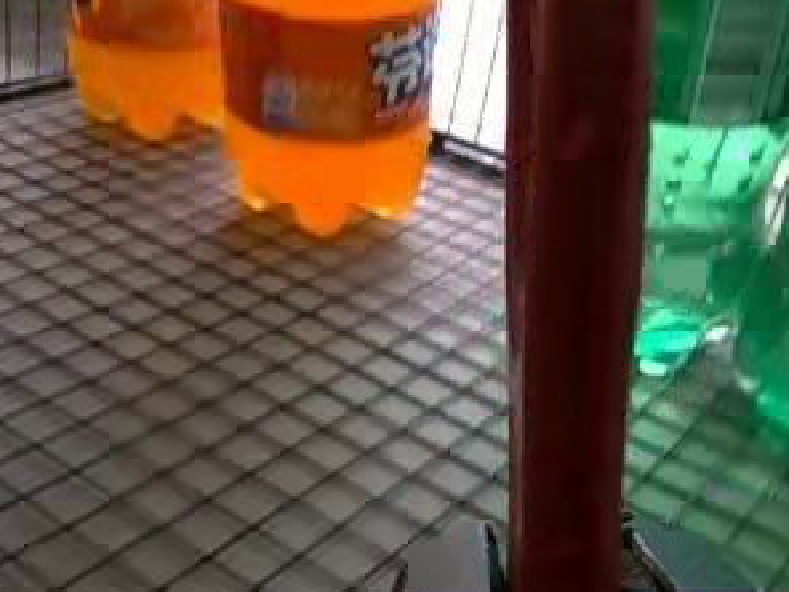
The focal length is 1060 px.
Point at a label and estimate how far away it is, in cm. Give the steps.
Position in the image: (339, 84)
Edges: (226, 64), (430, 78)
Size in pixels = √((430 − 226)² + (78 − 64)²) = 204 px
True size ≈ 5.8 cm
Depth = focal length × true size ÷ size in pixels = 1060 × 5.8 ÷ 204 = 30.1 cm
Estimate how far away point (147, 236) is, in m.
0.326
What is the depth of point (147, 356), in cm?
27.2
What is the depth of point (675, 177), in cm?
25.3
